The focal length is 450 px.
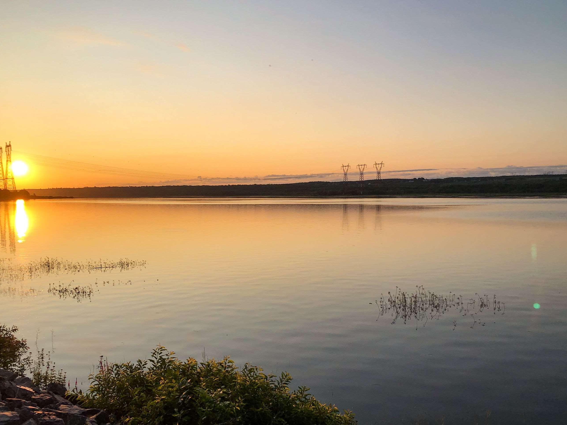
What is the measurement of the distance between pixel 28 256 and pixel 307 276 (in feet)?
96.0

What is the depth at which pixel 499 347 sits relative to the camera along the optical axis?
1788 centimetres

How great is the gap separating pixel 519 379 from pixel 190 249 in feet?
119

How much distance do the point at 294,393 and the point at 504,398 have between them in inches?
272

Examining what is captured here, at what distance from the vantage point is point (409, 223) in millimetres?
75513

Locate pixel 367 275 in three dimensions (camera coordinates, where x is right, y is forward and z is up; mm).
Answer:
(6189, 33046, -4628)

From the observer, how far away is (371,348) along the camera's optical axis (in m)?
17.9

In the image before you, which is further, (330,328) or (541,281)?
(541,281)

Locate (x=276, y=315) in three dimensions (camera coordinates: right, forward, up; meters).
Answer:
(-0.34, 22.37, -5.21)

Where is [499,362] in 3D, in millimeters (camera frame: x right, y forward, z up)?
(7848, 16396, -5440)

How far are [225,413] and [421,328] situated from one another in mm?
13327

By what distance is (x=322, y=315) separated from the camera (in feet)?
73.3

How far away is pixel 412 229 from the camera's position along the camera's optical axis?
66204 mm

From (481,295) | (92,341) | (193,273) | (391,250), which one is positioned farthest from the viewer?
(391,250)

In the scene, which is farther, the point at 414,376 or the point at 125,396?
the point at 414,376

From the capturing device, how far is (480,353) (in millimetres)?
17216

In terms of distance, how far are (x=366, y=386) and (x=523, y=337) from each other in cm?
861

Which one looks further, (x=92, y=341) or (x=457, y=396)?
(x=92, y=341)

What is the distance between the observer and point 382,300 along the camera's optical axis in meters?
25.2

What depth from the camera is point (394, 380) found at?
587 inches

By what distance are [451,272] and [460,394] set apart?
20960 millimetres

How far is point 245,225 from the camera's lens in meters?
76.1

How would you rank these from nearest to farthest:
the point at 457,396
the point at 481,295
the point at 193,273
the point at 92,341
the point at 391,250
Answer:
the point at 457,396
the point at 92,341
the point at 481,295
the point at 193,273
the point at 391,250
